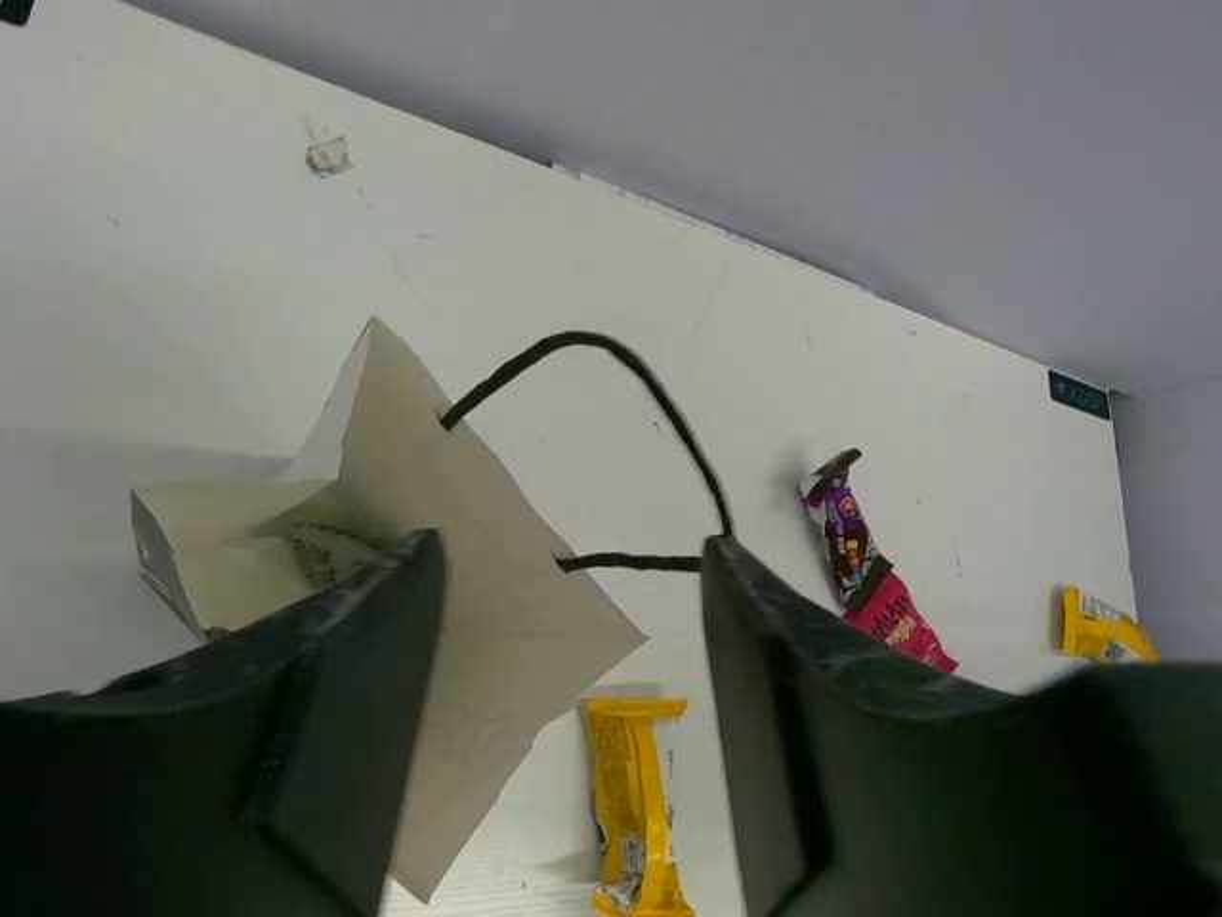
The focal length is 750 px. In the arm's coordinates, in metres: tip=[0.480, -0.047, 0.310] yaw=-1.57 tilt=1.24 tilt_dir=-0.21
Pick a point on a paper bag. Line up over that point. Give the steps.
Paper bag: pixel (231, 553)
Spot straight below the gripper: (313, 638)
Gap right in the picture ≈ -0.055 m
Gap up in the picture ≈ 0.008 m
Picture right, in the arm's axes = (cos(yaw), sin(yaw)) = (cos(-1.57), sin(-1.57)) = (0.001, -1.000)
Picture up, in the arm's axes = (-sin(yaw), cos(yaw)) = (1.000, 0.001)
Move = gap right × picture right + gap up × picture up = -0.055 × (0.001, -1.000) + 0.008 × (1.000, 0.001) = (0.008, 0.055) m
Goal = tip + move = (0.480, -0.047) + (0.008, 0.055) = (0.488, 0.008) m
Length of the move = √(0.008² + 0.055²) = 0.056 m
Already lined up (within 0.02 m)? 0.056 ≥ 0.02, so no
